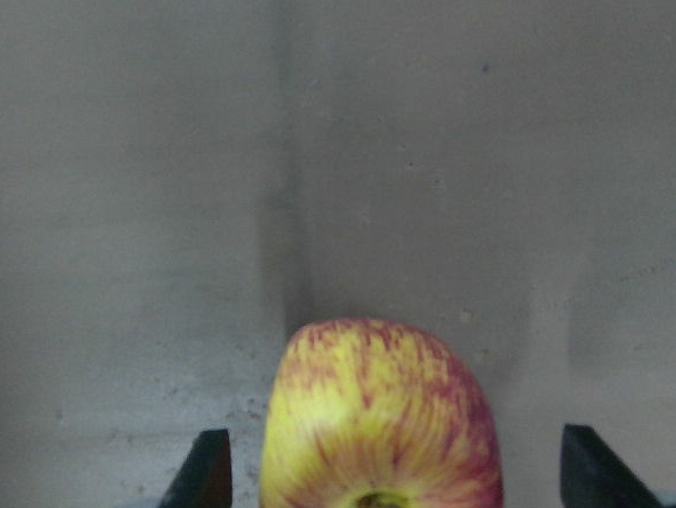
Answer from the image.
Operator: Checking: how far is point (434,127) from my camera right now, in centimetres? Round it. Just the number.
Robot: 16
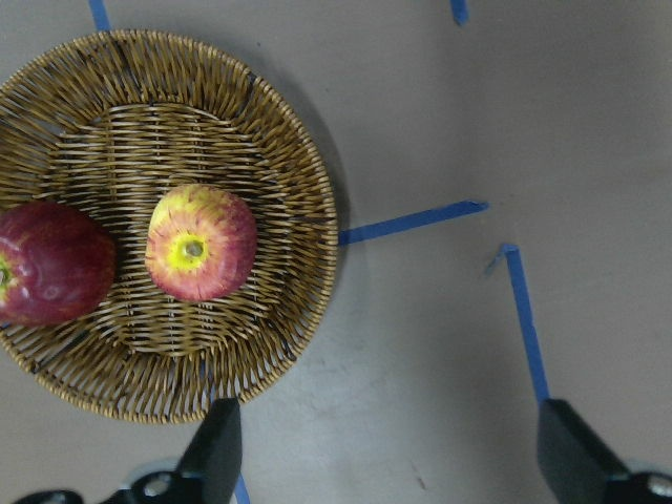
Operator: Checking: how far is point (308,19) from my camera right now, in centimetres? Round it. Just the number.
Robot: 32
